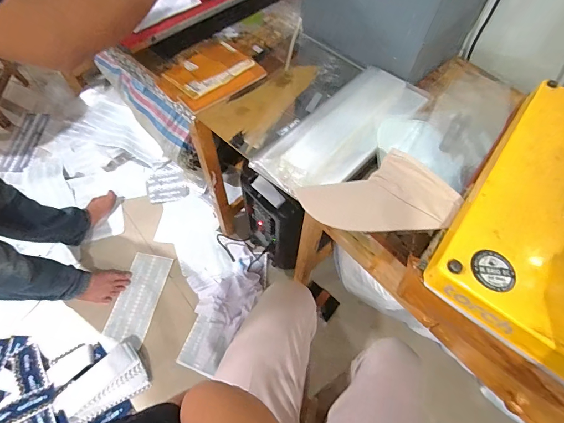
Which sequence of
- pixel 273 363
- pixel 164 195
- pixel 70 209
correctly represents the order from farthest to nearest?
pixel 164 195 → pixel 70 209 → pixel 273 363

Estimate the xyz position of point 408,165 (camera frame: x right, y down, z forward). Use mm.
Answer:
(164, -60, 434)

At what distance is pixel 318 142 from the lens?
0.600 metres

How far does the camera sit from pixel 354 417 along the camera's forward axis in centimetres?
56.2

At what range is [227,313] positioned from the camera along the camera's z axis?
1.206 meters

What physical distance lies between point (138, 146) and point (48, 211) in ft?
1.661

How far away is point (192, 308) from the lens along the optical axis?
47.98 inches

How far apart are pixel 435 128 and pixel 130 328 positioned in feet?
3.764

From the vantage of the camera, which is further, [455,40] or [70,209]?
[70,209]

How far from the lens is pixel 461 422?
1.083 meters

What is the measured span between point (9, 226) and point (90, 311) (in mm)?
387

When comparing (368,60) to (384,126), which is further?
(368,60)

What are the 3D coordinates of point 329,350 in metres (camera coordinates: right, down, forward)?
(0.173, 0.508, 1.230)

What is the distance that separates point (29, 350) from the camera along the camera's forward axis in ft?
3.735

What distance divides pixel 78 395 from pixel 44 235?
540 mm

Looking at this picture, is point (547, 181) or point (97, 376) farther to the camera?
point (97, 376)

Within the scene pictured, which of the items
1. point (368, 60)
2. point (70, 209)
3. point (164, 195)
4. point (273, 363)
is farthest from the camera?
point (164, 195)

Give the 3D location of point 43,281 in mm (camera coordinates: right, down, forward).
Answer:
(-712, 209, 1003)

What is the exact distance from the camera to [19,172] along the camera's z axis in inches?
59.33

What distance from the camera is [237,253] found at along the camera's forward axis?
1312 millimetres

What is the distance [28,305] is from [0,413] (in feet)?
1.121

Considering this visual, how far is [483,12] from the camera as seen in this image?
0.729 metres

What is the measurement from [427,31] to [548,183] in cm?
37.1
